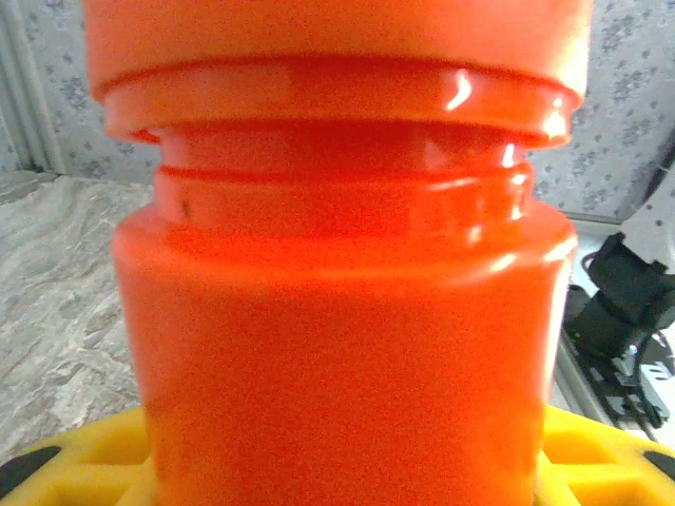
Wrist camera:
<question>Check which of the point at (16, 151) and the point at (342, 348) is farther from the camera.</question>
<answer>point at (16, 151)</answer>
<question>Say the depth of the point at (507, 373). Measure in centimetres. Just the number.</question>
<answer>5.1</answer>
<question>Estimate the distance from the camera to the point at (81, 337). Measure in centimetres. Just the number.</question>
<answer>39.3</answer>
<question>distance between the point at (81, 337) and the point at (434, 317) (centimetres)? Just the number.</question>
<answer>44.1</answer>
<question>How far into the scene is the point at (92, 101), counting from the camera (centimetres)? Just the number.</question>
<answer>60.1</answer>
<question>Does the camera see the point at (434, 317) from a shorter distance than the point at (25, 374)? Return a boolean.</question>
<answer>True</answer>
